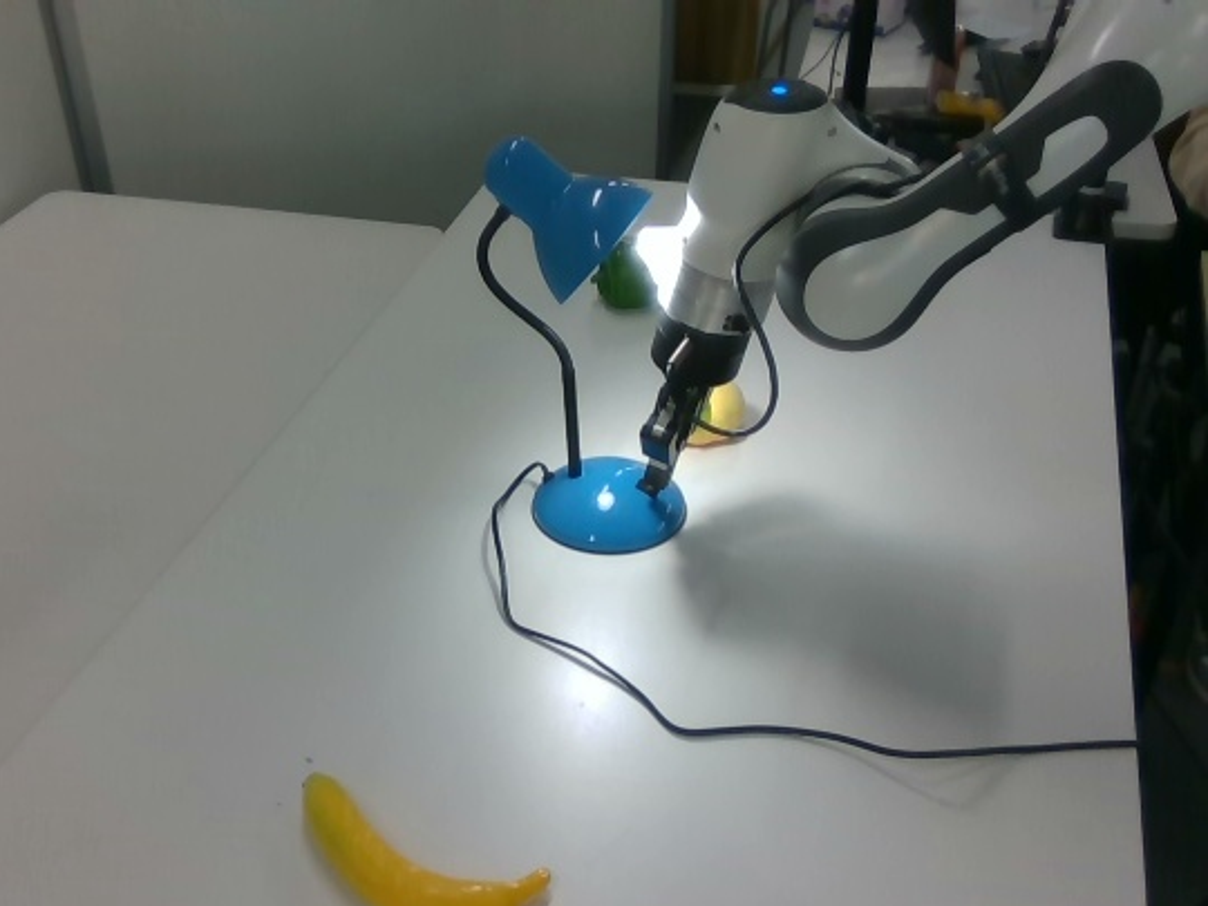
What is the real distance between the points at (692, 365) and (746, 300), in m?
0.071
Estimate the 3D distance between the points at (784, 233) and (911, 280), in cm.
13.4
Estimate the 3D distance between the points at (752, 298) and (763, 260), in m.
0.031
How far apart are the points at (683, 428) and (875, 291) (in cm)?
26.9
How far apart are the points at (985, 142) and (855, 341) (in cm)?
14.8
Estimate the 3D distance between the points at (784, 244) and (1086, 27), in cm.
24.6
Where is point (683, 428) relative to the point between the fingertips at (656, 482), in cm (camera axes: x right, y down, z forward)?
1.6, -4.3, -5.5
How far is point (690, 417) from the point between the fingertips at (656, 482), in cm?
9.2
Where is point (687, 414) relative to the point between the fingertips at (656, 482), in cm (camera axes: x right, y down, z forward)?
1.7, -5.2, -7.5
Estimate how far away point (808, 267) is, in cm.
91.0
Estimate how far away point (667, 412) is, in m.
1.097
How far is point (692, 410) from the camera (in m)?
1.115
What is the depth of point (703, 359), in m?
1.066
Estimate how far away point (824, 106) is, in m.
0.949
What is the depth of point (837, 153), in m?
0.962
